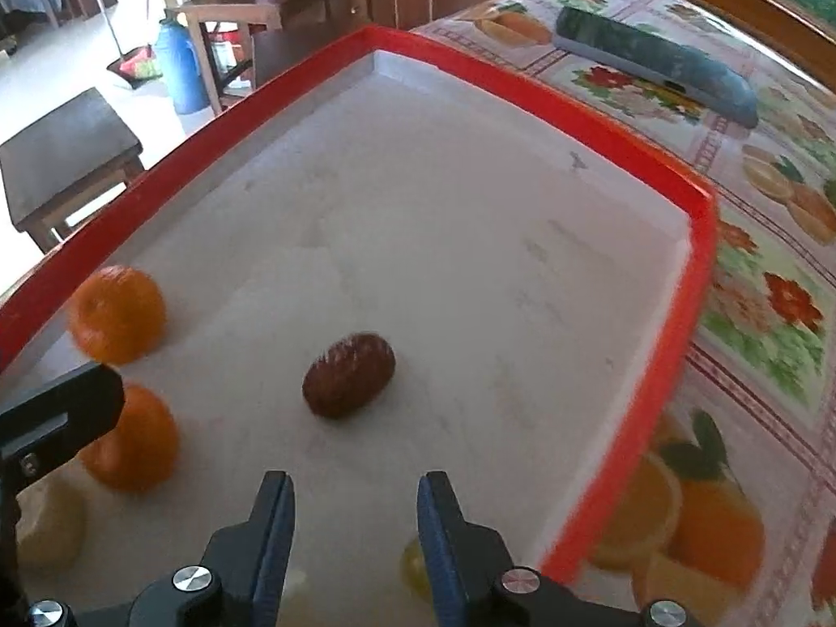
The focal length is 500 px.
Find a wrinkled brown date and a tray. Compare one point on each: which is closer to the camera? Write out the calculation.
Wrinkled brown date: pixel (355, 368), depth ≈ 15.2 cm
Tray: pixel (404, 189), depth ≈ 20.7 cm
Depths: 15.2 < 20.7
Answer: wrinkled brown date
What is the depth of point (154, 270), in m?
0.195
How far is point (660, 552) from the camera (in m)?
0.134
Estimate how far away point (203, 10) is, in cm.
107.0
